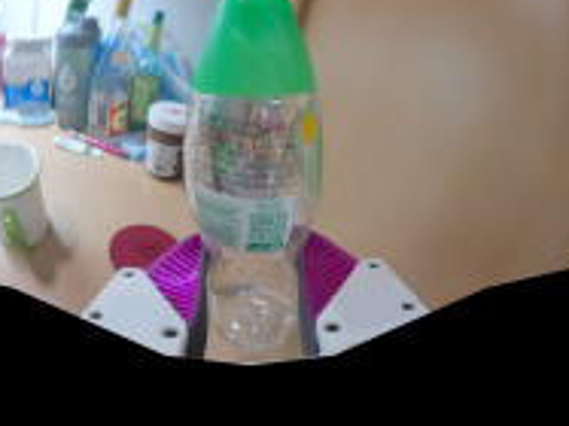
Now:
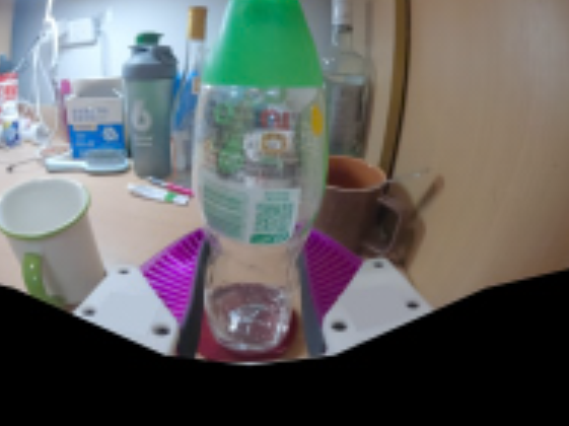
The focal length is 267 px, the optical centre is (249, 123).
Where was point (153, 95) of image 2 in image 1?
[79, 61]
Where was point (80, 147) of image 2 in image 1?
[11, 99]
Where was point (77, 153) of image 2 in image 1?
[9, 105]
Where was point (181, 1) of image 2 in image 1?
out of view
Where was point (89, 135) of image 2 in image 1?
[20, 88]
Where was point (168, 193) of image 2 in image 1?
[86, 146]
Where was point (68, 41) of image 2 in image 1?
out of view
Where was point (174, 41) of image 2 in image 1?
out of view
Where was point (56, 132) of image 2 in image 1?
out of view
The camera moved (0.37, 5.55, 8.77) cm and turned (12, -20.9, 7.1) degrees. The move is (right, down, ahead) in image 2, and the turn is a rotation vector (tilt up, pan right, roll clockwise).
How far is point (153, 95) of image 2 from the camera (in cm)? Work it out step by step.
In image 1: (79, 61)
Lens distortion: too large to triangulate
Depth ≈ 39.1 cm
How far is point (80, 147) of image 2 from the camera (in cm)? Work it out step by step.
In image 1: (11, 99)
Lens distortion: too large to triangulate
Depth ≈ 45.6 cm
